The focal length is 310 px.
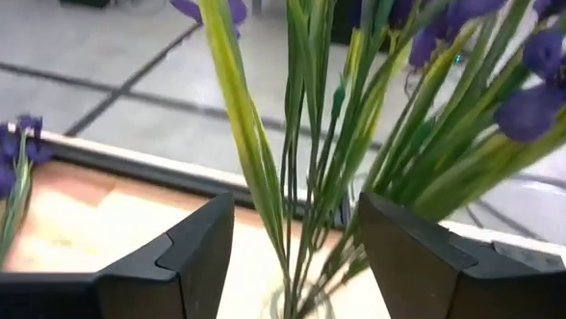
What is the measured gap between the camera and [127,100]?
182.6 cm

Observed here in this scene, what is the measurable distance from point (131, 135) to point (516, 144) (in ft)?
5.792

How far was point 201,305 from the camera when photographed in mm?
69

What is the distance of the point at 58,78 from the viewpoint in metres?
1.944

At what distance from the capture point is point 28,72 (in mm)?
1980

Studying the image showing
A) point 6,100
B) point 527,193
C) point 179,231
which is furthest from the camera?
point 6,100

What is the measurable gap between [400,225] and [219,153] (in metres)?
1.527

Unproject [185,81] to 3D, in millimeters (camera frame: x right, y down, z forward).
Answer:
(-630, -502, 1987)

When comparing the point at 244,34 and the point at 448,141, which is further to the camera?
the point at 244,34

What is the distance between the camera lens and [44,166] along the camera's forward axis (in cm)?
36.6

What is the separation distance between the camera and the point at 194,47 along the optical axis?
2.291 metres

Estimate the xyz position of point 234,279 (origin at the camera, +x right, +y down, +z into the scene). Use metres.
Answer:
(-0.046, 0.112, 0.291)

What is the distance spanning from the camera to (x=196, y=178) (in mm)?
357

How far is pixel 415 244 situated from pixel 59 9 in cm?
354.1

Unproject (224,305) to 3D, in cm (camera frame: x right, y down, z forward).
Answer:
(-5.2, 12.9, 27.6)

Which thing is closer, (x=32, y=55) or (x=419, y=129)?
(x=419, y=129)

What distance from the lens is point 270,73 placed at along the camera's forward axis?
2090 millimetres

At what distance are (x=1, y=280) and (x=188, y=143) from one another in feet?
5.406

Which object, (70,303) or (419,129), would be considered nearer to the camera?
(70,303)

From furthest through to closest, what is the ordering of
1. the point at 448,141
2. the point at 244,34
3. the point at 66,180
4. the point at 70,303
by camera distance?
1. the point at 244,34
2. the point at 66,180
3. the point at 448,141
4. the point at 70,303

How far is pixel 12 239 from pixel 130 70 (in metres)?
2.010

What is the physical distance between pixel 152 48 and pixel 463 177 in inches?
98.60

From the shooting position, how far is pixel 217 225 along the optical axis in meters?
0.079
